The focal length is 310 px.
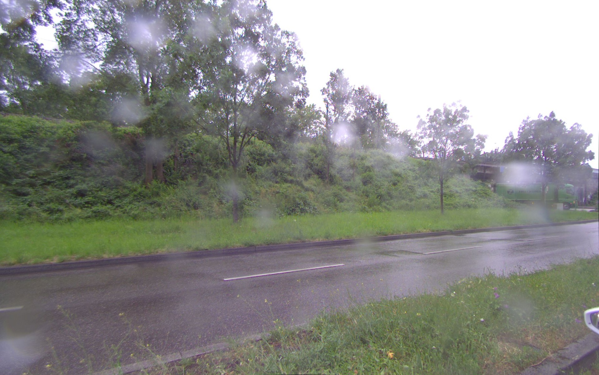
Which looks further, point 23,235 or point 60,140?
point 60,140

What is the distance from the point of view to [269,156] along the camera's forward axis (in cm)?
2397

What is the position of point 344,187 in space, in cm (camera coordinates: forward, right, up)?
(2486, 345, 19)

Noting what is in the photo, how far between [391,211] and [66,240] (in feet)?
54.7

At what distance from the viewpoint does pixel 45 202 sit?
13.0 metres

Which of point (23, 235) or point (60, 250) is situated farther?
point (23, 235)

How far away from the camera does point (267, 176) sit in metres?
21.7

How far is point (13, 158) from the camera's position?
50.6ft

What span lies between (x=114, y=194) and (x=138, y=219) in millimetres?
2994

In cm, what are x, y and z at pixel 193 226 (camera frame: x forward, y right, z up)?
(1205, -423, -138)

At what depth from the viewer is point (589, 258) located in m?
6.11

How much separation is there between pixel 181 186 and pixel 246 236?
913 cm

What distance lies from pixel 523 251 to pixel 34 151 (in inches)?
879

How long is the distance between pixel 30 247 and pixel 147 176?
1002 centimetres

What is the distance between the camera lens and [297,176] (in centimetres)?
2245

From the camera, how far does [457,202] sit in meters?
26.3

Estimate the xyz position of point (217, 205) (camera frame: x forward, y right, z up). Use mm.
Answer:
(16545, -4555, -814)

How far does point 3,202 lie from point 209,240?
1011cm

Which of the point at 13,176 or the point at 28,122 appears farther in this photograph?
the point at 28,122

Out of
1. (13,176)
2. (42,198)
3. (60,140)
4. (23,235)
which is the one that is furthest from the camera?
(60,140)

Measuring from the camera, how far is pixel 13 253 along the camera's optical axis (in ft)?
23.7

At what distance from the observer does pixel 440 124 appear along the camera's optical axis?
19.3 metres

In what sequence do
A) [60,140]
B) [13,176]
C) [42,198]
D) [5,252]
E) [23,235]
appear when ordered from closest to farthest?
1. [5,252]
2. [23,235]
3. [42,198]
4. [13,176]
5. [60,140]
